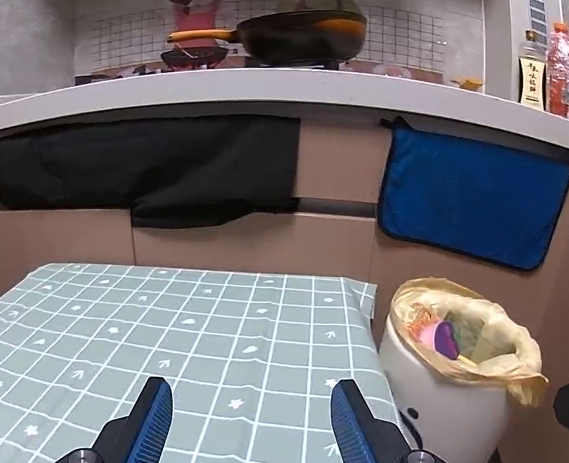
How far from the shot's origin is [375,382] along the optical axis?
1.293 ft

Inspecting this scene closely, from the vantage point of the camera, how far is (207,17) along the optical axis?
106.1 centimetres

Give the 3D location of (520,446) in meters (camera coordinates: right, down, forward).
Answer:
(0.564, 0.460, 0.640)

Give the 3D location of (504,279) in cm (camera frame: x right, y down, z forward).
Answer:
(43.3, 7.7, 64.3)

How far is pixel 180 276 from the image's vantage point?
0.63 m

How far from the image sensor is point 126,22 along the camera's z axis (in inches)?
42.21

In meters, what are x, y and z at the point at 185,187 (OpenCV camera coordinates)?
(-0.165, -0.076, 0.624)

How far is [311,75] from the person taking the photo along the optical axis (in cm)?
55.1

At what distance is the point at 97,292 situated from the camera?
55.7cm

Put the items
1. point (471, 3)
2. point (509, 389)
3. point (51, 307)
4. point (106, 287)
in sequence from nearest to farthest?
point (509, 389) → point (51, 307) → point (106, 287) → point (471, 3)

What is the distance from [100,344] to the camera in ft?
1.38

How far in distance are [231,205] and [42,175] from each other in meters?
0.40

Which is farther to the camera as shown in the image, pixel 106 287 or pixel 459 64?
pixel 459 64

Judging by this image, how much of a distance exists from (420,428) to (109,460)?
0.44 metres

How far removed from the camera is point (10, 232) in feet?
2.29

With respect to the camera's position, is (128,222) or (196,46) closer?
(128,222)

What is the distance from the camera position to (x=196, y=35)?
866 millimetres

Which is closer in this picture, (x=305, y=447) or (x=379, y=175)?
(x=305, y=447)

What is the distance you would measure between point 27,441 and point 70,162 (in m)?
0.52

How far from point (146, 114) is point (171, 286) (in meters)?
0.30

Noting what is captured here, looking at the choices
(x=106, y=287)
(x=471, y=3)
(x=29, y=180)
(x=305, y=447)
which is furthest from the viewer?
(x=471, y=3)

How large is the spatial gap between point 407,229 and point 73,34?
1.27 m

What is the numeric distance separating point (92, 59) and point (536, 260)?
141.8 centimetres
